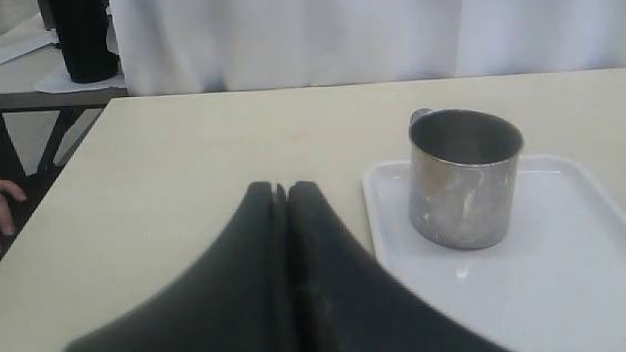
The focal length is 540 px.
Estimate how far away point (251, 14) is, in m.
0.694
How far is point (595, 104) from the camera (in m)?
0.635
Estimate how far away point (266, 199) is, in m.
0.104
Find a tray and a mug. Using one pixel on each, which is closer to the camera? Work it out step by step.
Tray: at (555, 291), depth ~ 38.6 cm
Mug: at (465, 150), depth ~ 46.8 cm
Compare the depths: 38.6 < 46.8
Closer: tray
